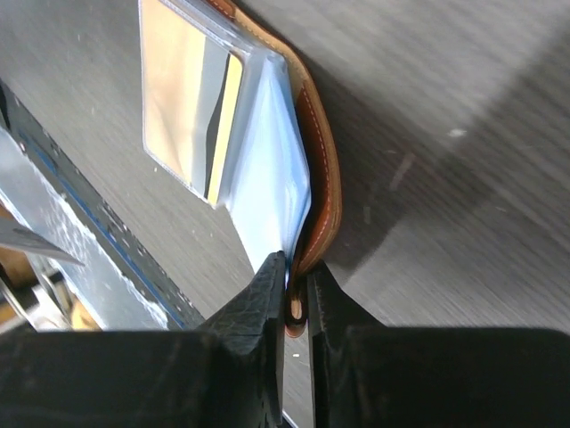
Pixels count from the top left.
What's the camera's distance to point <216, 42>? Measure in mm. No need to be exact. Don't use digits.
One hundred forty-six millimetres
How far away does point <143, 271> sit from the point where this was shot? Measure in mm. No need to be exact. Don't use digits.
Four hundred thirteen millimetres
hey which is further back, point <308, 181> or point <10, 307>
Point <10, 307>
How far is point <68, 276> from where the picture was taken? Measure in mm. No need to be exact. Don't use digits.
Seven hundred ninety-two millimetres
